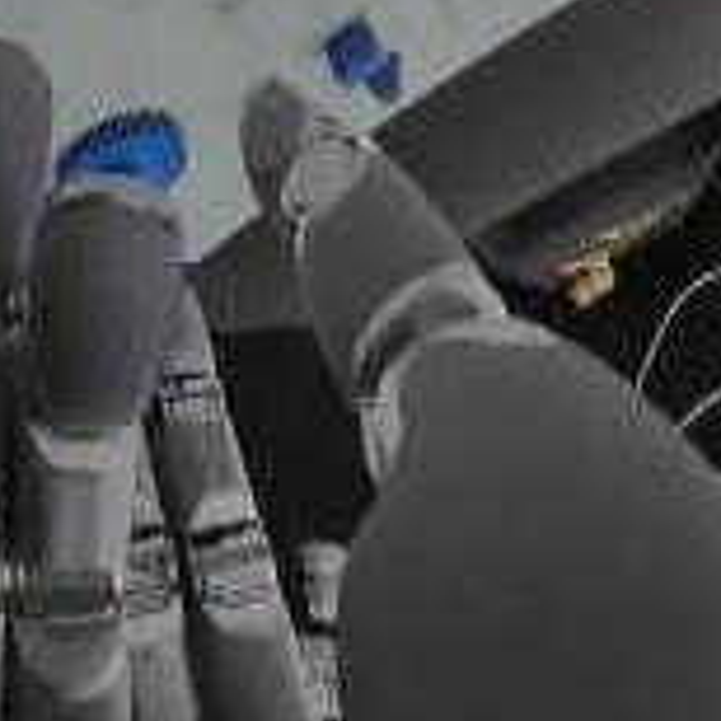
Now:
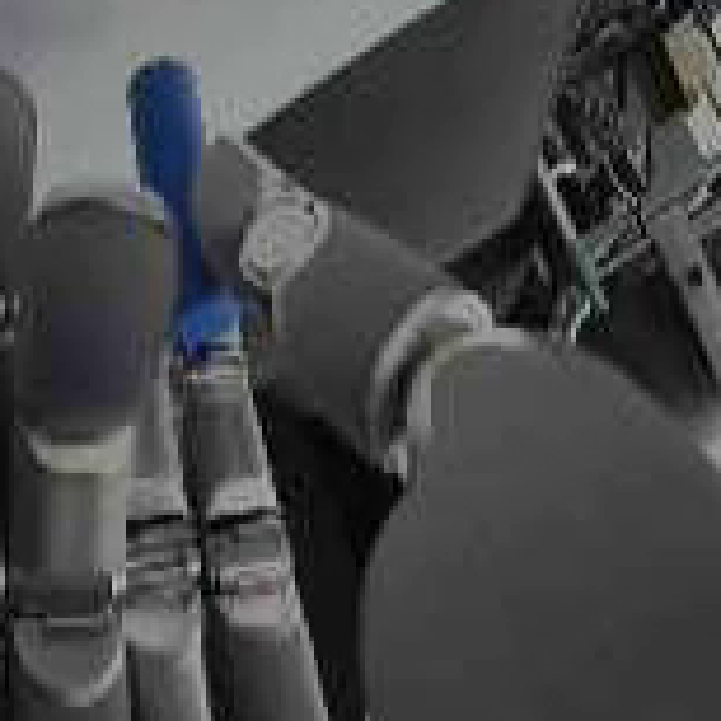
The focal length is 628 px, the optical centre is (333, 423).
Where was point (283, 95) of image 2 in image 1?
out of view
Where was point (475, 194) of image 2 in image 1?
[704, 67]
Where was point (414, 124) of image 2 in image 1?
[679, 3]
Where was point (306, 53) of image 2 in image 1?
out of view
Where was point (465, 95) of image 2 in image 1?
out of view
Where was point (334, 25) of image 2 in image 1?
out of view
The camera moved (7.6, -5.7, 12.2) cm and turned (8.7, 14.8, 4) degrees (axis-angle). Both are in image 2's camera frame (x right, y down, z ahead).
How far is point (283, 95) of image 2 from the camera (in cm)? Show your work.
In image 1: out of view, so can't triangulate
Depth ≈ 22.0 cm
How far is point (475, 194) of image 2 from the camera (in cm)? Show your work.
In image 1: (704, 67)
Lens distortion: too large to triangulate
Depth ≈ 47.8 cm
